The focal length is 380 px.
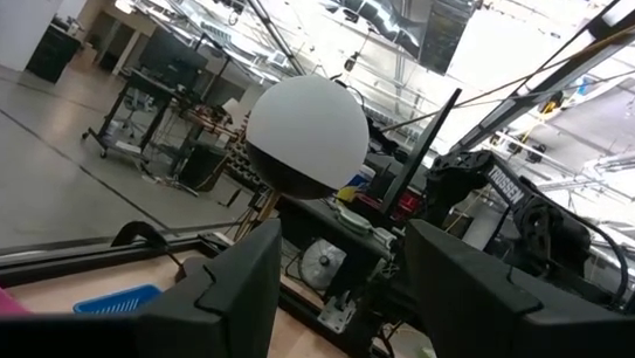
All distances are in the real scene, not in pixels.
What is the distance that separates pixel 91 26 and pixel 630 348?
5.45 meters

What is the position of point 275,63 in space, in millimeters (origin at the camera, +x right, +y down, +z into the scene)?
(-518, -1412, 4579)

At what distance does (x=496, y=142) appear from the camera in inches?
163.25

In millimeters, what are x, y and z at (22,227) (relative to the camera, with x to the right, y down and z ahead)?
(-1481, 244, 1866)

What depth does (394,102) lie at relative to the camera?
4.58 m

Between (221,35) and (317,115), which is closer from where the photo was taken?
(317,115)

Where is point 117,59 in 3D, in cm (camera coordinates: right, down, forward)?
(-243.1, -145.5, 447.9)

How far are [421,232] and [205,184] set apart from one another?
3785 mm

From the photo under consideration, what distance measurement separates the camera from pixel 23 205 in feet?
6.65

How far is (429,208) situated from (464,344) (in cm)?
64.6

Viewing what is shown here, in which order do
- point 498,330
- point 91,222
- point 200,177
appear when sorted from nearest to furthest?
point 498,330 → point 91,222 → point 200,177

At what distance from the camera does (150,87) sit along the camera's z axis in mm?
3432

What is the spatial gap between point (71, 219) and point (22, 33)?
2.60 meters

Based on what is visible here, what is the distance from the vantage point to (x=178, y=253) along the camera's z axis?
0.69 m

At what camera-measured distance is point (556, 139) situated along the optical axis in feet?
12.99

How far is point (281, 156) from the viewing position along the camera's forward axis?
0.56 m

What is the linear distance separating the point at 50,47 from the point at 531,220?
493.3 centimetres

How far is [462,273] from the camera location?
75 mm

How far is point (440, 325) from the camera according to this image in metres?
0.09

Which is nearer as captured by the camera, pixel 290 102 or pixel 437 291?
pixel 437 291

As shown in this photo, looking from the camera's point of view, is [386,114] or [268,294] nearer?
[268,294]

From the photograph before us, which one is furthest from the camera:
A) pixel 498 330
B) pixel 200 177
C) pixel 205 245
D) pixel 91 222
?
pixel 200 177
